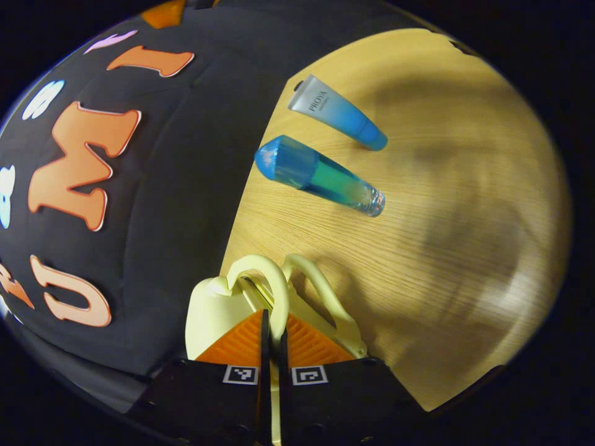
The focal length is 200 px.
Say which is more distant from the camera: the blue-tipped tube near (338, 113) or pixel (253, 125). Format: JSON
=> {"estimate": "pixel (253, 125)"}
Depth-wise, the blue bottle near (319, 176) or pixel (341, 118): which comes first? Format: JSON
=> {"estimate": "blue bottle near (319, 176)"}
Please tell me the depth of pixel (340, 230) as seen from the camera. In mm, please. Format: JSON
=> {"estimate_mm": 271}
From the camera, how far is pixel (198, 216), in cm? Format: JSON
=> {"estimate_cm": 56.3}
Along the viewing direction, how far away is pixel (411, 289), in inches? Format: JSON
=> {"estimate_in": 6.5}
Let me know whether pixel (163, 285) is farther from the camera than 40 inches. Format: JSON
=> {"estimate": false}
